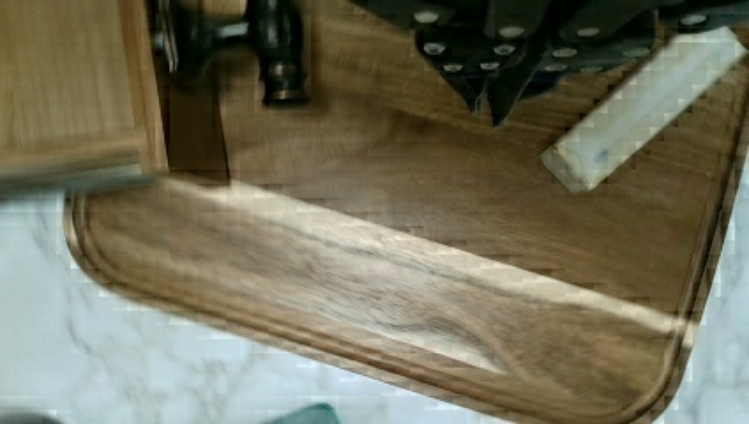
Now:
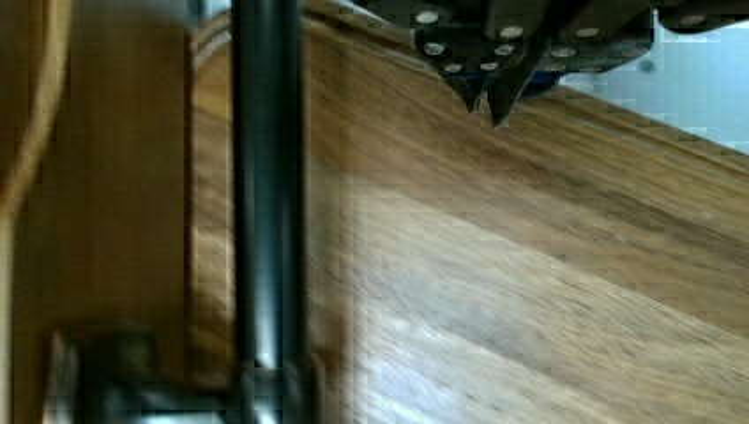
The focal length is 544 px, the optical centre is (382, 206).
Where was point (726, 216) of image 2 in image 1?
out of view
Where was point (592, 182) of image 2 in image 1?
out of view
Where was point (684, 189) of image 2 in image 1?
out of view
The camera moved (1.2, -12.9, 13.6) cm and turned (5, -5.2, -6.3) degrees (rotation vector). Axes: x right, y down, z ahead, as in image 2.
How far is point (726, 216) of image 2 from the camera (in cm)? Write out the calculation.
In image 1: out of view, so can't triangulate
Depth by eye ≈ 20.9 cm
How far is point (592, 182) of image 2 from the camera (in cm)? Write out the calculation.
In image 1: out of view, so can't triangulate
Depth by eye ≈ 21.6 cm
